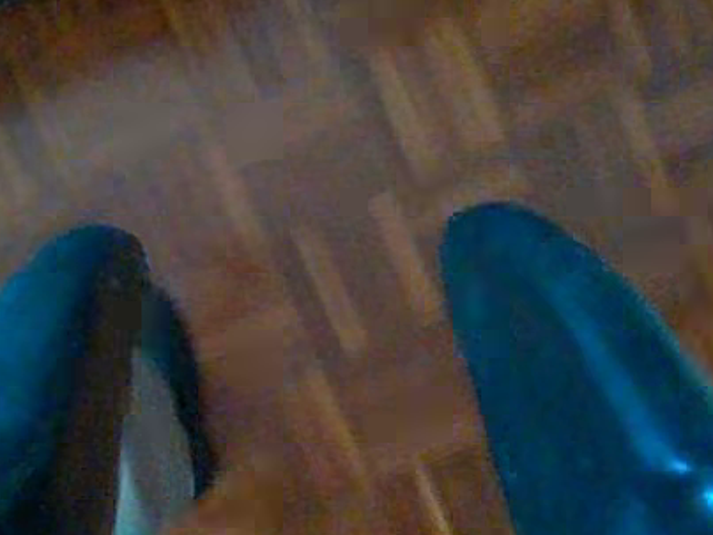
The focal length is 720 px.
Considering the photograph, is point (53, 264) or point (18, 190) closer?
point (53, 264)

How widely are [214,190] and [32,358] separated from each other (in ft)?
1.944

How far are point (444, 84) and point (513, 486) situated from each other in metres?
0.600

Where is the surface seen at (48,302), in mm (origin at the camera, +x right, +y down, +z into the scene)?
(-31, 3, 68)

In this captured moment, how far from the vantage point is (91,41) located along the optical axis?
1.992 feet

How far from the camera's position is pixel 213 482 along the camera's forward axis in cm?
65.0

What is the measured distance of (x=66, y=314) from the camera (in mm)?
67

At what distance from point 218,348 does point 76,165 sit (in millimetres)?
207

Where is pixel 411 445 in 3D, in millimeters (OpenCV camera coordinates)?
(50, 170, 680)

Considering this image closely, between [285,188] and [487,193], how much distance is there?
0.181 metres

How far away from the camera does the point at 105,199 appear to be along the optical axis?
62.5 cm

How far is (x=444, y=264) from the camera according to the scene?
10.3 cm

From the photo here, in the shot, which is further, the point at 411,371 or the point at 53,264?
the point at 411,371

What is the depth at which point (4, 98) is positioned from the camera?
1.973 feet

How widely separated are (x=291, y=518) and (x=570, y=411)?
2.127ft

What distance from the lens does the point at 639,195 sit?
0.680 meters

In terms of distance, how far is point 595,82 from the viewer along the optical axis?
0.665 meters

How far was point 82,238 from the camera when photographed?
0.272 feet

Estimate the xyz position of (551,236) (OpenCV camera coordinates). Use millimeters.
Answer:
(21, -3, 82)

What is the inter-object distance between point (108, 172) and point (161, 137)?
0.188ft
